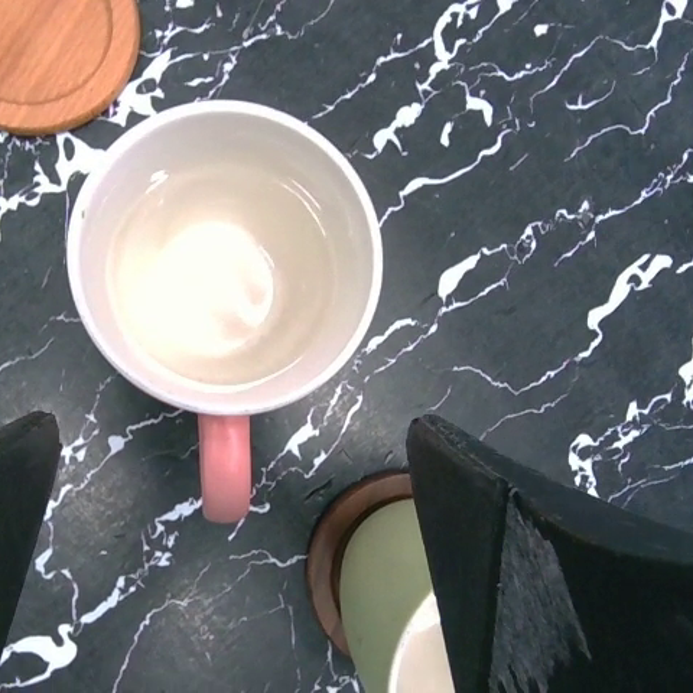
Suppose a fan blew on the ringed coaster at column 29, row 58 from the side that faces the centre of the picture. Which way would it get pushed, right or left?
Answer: Left
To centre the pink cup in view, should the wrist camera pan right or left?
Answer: Left
